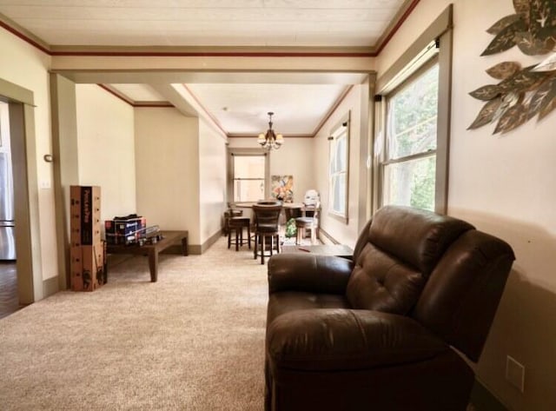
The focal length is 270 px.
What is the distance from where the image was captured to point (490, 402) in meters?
1.34

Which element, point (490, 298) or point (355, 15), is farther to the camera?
point (355, 15)

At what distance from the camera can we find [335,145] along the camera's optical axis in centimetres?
509

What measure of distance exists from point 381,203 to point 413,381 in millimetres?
2101

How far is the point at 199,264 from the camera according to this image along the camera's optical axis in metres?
4.14

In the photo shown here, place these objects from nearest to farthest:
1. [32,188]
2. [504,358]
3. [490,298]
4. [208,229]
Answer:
[490,298]
[504,358]
[32,188]
[208,229]

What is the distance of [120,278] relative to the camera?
3.54 meters

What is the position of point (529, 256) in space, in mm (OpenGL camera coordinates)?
(1064, -217, -1155)

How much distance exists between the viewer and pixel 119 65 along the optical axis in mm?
2824

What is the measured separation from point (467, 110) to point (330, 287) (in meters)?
1.31

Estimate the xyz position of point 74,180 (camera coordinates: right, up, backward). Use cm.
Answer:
(-237, 29, -317)

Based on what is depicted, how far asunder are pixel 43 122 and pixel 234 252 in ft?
10.4

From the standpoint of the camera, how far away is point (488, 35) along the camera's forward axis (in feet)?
4.42

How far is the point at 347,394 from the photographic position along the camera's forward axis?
0.98m

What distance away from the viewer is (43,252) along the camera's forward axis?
285 cm

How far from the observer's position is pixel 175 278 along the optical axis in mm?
3514

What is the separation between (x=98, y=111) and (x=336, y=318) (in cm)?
417

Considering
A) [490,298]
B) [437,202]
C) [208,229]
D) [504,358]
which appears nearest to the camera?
[490,298]

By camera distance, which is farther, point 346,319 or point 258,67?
point 258,67

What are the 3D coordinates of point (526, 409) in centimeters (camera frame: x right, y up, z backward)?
(107, -88, -117)

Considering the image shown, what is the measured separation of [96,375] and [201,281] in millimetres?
1724

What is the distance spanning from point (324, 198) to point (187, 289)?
3.73m

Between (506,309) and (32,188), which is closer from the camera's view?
(506,309)
